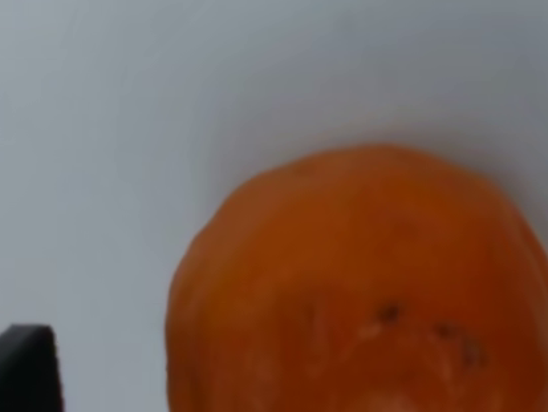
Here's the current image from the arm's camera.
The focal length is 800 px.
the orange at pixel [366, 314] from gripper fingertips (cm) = 0.8
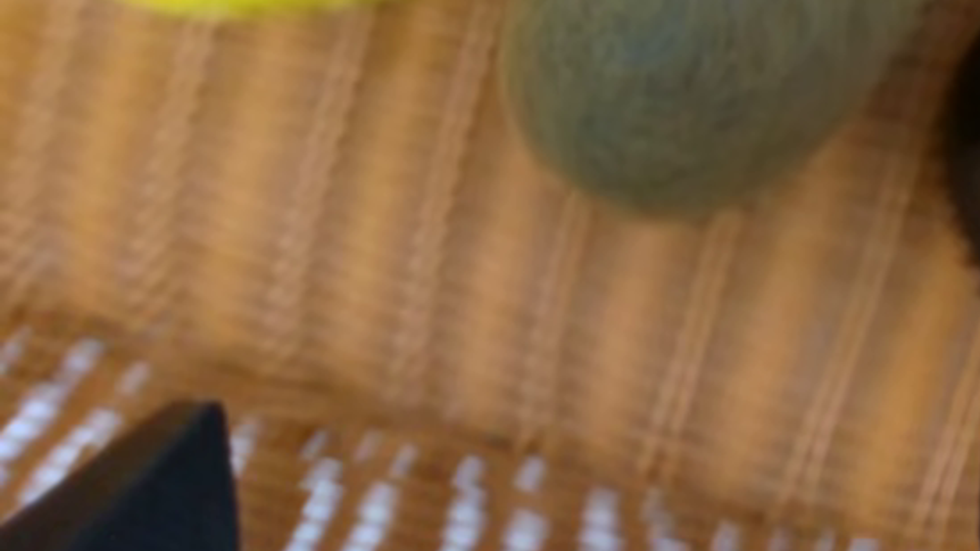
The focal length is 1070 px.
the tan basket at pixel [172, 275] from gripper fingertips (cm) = 12.7
